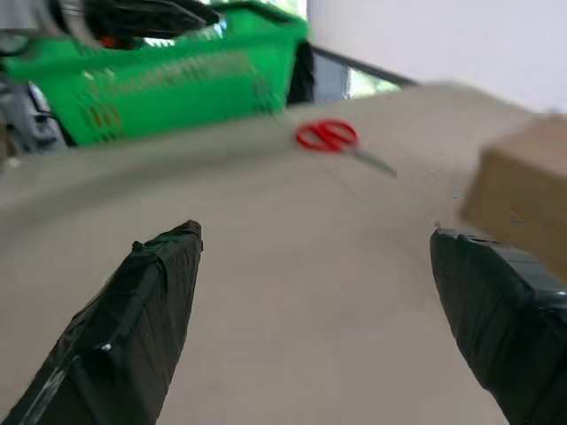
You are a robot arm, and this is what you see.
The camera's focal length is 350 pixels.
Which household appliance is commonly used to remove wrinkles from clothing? An iron
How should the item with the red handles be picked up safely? It should be grasped by its handles, keeping clear of the blades.
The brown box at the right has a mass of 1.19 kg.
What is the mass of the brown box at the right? 1.19 kg
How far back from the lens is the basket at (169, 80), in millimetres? 485 mm
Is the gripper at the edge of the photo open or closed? It is open.
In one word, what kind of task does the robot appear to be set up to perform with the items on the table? Sorting
